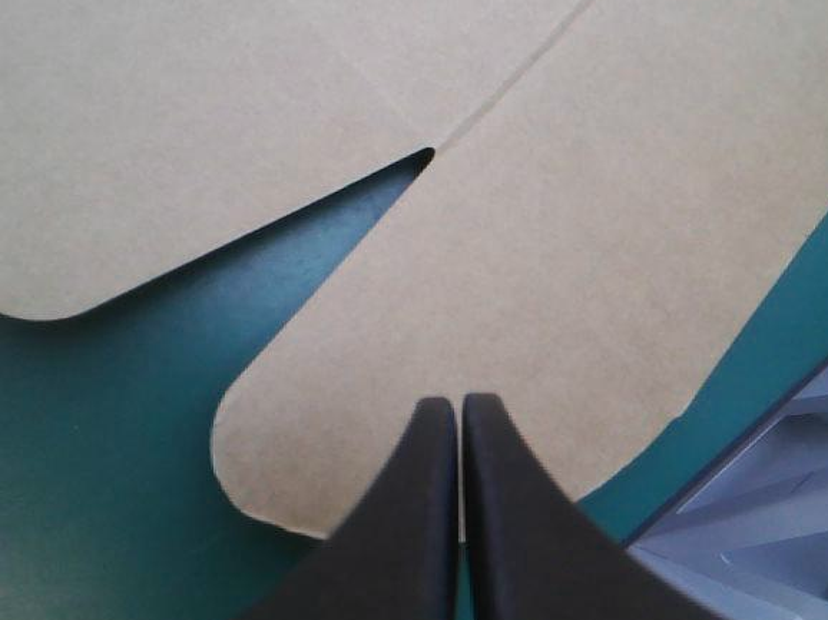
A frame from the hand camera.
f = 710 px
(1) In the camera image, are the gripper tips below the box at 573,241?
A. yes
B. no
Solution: A.
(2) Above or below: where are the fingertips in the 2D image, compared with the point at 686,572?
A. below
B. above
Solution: B.
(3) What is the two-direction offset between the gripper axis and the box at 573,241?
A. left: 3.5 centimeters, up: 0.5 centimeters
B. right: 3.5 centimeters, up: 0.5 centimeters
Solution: B.
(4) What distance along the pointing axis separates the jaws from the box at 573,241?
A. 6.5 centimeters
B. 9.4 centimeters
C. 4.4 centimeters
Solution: B.
